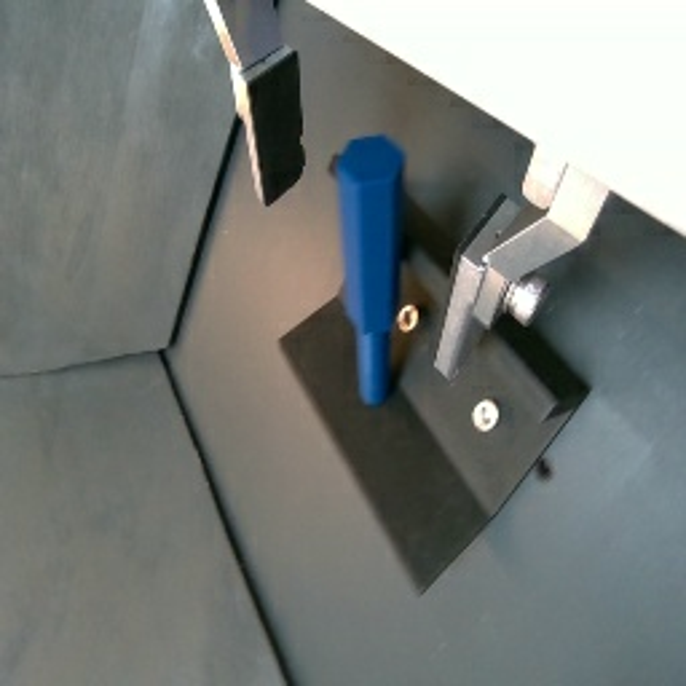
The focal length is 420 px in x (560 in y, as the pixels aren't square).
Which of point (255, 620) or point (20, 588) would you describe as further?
point (20, 588)

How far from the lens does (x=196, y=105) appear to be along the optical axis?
1.022ft

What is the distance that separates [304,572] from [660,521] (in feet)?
0.647

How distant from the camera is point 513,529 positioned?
0.598 ft

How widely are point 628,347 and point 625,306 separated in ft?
0.037

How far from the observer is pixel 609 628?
0.158 meters

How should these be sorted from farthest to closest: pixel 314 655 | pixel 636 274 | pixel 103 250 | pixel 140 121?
pixel 103 250
pixel 140 121
pixel 314 655
pixel 636 274

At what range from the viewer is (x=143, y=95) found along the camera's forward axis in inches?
12.34

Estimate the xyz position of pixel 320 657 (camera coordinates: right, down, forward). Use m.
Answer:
(-0.010, 0.151, 0.265)

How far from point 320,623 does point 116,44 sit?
33.6cm

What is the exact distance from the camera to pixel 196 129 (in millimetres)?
318

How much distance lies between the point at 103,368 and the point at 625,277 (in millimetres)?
424

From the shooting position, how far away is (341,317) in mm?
236

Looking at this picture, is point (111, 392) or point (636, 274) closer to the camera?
point (636, 274)

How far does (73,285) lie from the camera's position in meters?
0.377

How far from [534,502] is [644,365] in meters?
0.058

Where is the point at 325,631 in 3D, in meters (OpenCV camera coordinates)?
(-0.006, 0.136, 0.261)

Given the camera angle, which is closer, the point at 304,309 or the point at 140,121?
the point at 304,309

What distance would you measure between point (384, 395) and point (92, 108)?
28.8 cm

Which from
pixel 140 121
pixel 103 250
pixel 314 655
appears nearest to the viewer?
pixel 314 655

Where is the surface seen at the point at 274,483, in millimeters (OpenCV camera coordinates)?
(-43, 75, 295)

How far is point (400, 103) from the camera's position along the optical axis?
0.221m

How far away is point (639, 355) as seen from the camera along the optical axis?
0.151 meters
